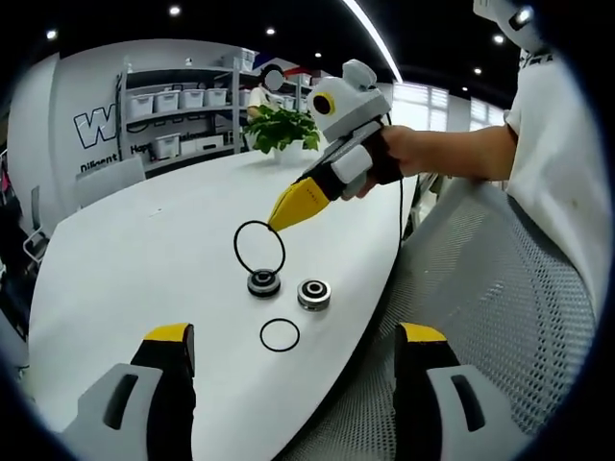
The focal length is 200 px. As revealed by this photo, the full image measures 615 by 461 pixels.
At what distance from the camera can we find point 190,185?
0.68m

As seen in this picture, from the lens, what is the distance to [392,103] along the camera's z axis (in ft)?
14.54

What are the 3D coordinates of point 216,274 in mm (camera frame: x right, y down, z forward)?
(-130, 61, 283)

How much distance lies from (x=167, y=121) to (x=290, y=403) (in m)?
2.93

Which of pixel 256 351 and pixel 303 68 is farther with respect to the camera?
pixel 303 68

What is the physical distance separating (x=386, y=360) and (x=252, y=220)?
0.35 metres

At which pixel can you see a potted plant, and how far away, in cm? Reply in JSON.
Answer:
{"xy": [278, 125], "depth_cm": 82.0}

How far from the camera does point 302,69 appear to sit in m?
3.43

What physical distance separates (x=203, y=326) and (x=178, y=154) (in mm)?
2452

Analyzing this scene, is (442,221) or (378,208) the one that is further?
(378,208)

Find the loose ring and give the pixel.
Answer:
(280, 333)

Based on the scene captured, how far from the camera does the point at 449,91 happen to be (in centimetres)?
334.8

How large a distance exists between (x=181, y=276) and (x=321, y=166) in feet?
0.86

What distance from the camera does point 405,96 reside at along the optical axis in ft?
13.62

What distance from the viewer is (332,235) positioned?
0.39 m

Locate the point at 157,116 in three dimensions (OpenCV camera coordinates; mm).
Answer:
(-1443, -1159, 1366)

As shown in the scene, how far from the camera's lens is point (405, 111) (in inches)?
171.49

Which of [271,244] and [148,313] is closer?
[148,313]

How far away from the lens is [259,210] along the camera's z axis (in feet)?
1.58
